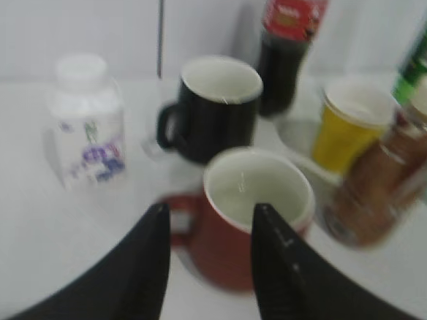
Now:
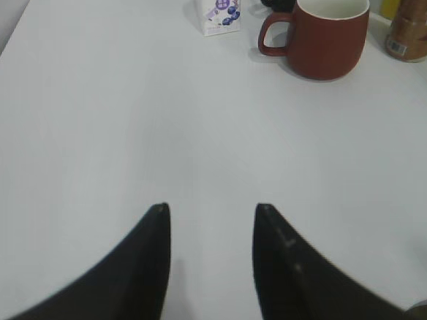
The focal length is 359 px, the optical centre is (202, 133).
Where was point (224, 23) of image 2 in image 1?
[98, 178]
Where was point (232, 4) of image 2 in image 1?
[111, 156]
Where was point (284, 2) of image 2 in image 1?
[189, 144]
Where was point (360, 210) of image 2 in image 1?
out of view
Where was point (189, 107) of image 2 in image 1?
out of view
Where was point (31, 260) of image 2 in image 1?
out of view
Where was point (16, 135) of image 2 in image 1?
out of view
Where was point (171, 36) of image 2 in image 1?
[14, 195]
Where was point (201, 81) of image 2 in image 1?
hidden
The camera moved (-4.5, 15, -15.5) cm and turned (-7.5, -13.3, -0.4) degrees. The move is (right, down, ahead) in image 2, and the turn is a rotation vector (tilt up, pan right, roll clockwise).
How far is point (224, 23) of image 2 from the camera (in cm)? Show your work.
Match in image 1: (98, 178)
Lens distortion: small
Without the rotation = (98, 178) rotated by (7.5, 13.3, 0.4) degrees = (184, 129)
Disparity in y = 129 - 23 = 106 px
Pixels from centre = 129 - 133 = -4 px
Depth = (focal length * move down - pixels from centre * move ahead) / disparity = (359 * 15 - (-4) * (-15.5)) / 106 = (5385 - 62) / 106 = 5323 / 106 = 50.2 cm
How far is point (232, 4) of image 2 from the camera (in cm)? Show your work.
Match in image 1: (111, 156)
Lens distortion: small
Without the rotation = (111, 156) rotated by (7.5, 13.3, 0.4) degrees = (196, 108)
Disparity in y = 108 - 4 = 104 px
Pixels from centre = 108 - 133 = -25 px
Depth = (focal length * move down - pixels from centre * move ahead) / disparity = (359 * 15 - (-25) * (-15.5)) / 104 = (5385 - 387.5) / 104 = 4997.5 / 104 = 48.1 cm
